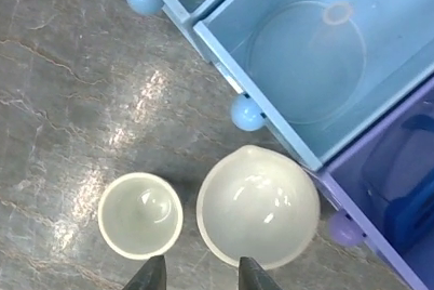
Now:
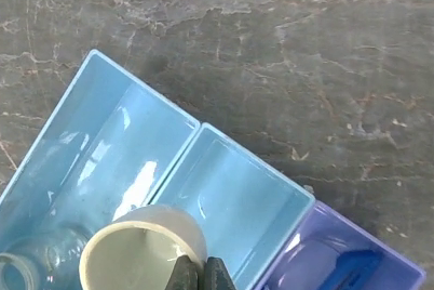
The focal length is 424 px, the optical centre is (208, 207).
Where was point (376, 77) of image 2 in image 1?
out of view
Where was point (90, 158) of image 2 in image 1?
out of view
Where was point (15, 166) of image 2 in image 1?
out of view
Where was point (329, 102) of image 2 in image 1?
out of view
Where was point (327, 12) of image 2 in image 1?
out of view
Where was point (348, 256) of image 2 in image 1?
out of view
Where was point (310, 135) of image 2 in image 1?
out of view
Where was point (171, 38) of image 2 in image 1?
out of view
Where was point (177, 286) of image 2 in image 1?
on the gripper
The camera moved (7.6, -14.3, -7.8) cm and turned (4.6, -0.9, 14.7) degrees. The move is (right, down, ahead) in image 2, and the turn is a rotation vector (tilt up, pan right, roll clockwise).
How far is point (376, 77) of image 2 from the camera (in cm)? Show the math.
In image 1: out of view, so can't triangulate
Depth ≈ 28.9 cm
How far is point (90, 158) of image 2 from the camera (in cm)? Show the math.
In image 1: out of view, so can't triangulate
Depth ≈ 30.7 cm
